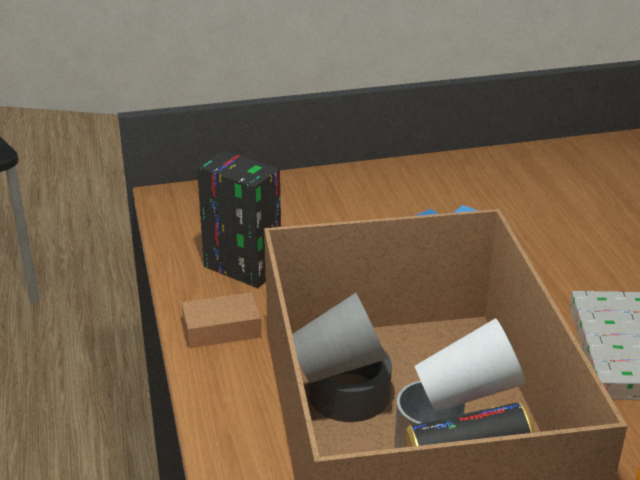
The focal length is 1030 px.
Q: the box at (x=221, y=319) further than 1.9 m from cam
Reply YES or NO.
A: NO.
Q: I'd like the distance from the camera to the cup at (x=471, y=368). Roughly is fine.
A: 1.1 m.
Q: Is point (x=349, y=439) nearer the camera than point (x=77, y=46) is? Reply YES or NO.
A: YES.
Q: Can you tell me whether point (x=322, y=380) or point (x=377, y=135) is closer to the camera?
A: Point (x=322, y=380).
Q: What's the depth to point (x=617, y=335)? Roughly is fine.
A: 1.3 m.
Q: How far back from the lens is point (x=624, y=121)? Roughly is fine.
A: 1.9 m.
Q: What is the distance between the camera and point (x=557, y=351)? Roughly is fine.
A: 1.1 m.
